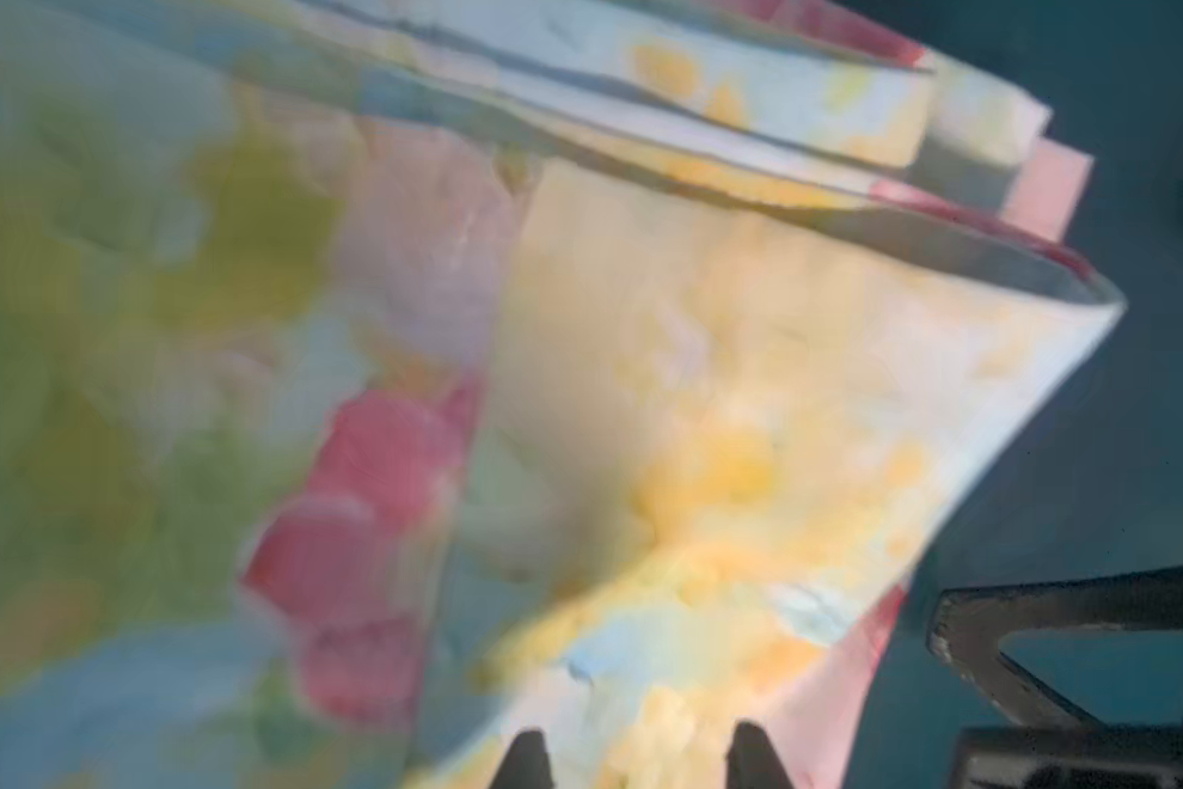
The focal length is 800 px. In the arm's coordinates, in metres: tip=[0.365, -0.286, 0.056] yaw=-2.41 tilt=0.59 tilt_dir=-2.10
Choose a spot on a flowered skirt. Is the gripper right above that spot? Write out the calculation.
Flowered skirt: pixel (4, 378)
Going straight down, the gripper lands at: (571, 659)
Gap right in the image ≈ -0.052 m
Gap up in the image ≈ 0.048 m
Image right, in the arm's axes = (cos(yaw), sin(yaw)) = (cos(-2.41), sin(-2.41)) = (-0.744, -0.668)
Image up, in the arm's axes = (-sin(yaw), cos(yaw)) = (0.668, -0.744)
Move = gap right * image right + gap up * image up = -0.052 * (-0.744, -0.668) + 0.048 * (0.668, -0.744) = (0.071, -0.001) m
Goal = tip + move = (0.365, -0.286) + (0.071, -0.001) = (0.436, -0.287) m
Length of the move = sqrt(0.071^2 + (-0.001)^2) = 0.071 m
Lined up (within 0.02 m)? 0.071 >= 0.02, so no
